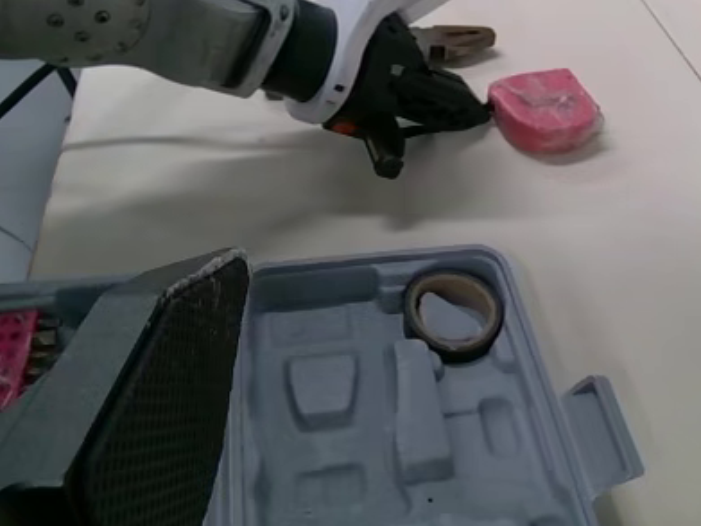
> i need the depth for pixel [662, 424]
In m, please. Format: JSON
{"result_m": 0.275}
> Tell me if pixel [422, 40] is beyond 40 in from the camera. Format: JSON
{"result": false}
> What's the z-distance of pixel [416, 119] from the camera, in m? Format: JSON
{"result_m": 0.377}
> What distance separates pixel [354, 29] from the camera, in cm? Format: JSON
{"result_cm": 31.8}
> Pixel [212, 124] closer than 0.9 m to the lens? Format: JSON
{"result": true}
